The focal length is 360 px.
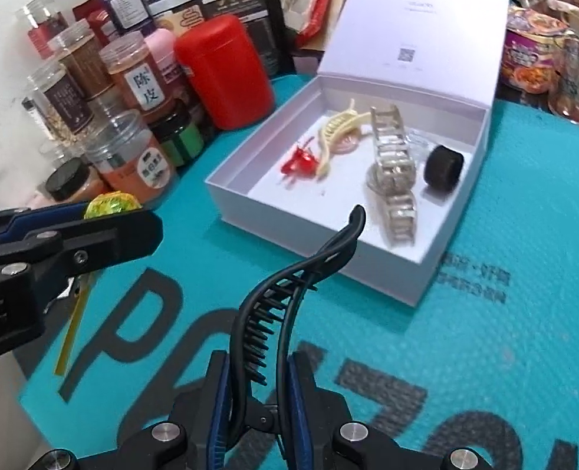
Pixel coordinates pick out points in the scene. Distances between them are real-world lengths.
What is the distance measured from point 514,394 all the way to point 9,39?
70.8 centimetres

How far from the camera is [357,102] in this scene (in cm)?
43.8

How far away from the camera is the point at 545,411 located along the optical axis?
19.6 centimetres

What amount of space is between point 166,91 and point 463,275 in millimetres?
402

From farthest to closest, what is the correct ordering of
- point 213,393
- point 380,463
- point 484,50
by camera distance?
point 484,50
point 213,393
point 380,463

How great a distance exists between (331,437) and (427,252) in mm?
196

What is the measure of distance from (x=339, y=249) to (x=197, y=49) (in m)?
0.389

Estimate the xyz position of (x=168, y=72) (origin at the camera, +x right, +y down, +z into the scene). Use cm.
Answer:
(-16.4, -23.4, 45.6)

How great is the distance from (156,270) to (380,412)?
0.267 m

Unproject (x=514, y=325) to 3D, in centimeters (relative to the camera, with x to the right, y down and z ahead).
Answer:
(18.3, 6.8, 24.5)

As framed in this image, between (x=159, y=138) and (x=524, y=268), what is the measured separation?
1.455 feet

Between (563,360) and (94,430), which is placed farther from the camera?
(94,430)

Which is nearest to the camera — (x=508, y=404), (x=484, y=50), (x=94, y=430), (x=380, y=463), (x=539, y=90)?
(x=380, y=463)

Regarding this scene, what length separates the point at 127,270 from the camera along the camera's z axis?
0.382m

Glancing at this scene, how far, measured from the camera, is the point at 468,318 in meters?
0.260

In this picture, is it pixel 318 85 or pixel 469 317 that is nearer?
pixel 469 317

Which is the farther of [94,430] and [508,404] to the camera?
[94,430]

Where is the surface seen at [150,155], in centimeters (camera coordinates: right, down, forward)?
(-16.3, -9.8, 40.4)

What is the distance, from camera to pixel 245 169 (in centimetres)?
38.9

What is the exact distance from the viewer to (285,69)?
21.64 inches

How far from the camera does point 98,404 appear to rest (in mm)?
275

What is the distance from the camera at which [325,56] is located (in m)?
0.436

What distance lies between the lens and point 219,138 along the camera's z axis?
506 mm
